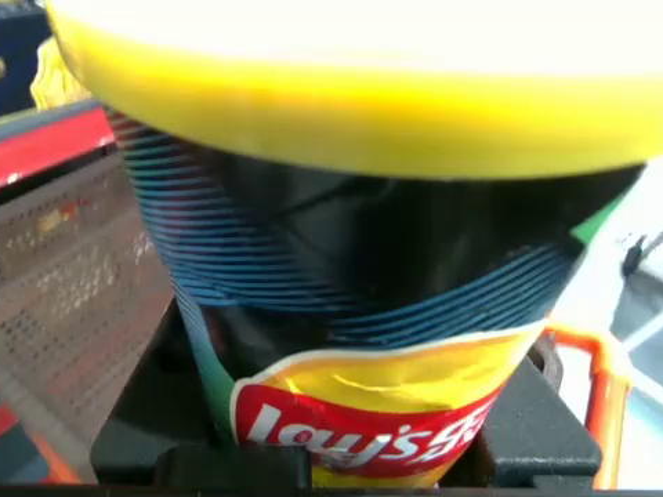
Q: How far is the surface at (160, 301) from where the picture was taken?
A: The surface at (160, 301) has a depth from the camera of 0.485 m.
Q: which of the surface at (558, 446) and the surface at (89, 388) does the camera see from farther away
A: Checking the surface at (558, 446) against the surface at (89, 388), the farther from the camera turns out to be the surface at (89, 388).
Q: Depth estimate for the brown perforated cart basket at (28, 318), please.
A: Looking through the camera, the brown perforated cart basket at (28, 318) is about 0.432 m away.
